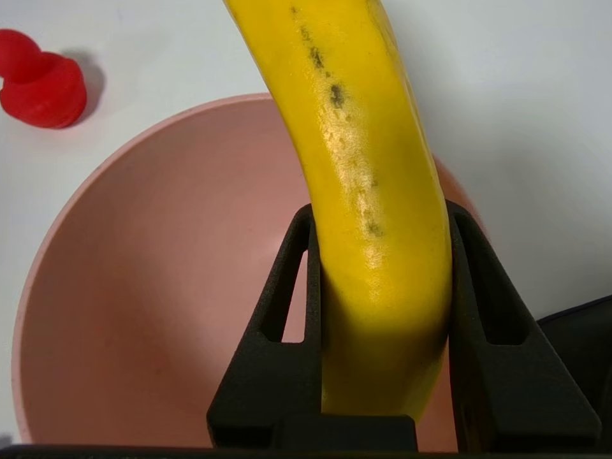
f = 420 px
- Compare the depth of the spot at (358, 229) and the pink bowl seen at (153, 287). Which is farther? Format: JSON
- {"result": "pink bowl seen at (153, 287)"}
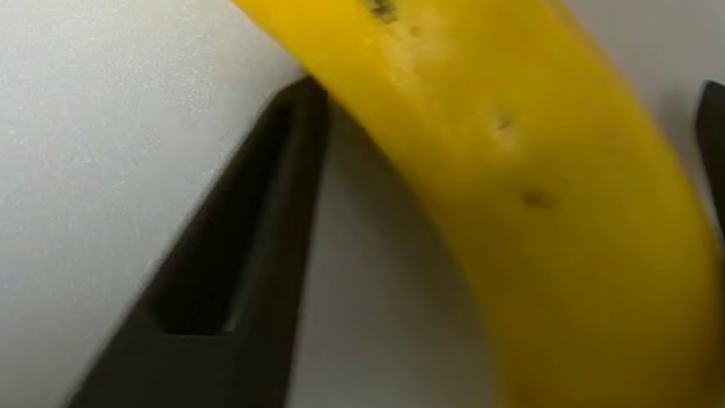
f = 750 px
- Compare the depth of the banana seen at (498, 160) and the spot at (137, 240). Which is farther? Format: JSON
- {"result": "spot at (137, 240)"}
